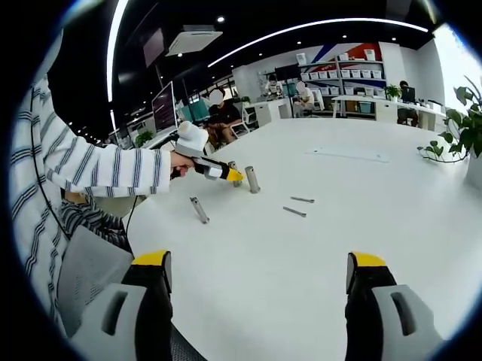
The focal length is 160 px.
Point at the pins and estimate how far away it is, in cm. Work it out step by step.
Position in the image: (252, 180)
Edge pixels: (249, 166), (256, 193)
Size in the image = √((256 − 249)² + (193 − 166)²) = 28 px
True size ≈ 6.8 cm
Distance from the camera = focal length × true size / size in the image = 160 × 6.8 / 28 = 38.9 cm
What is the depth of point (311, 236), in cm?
23.9
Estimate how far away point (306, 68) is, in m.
4.00
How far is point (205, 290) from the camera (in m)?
0.20
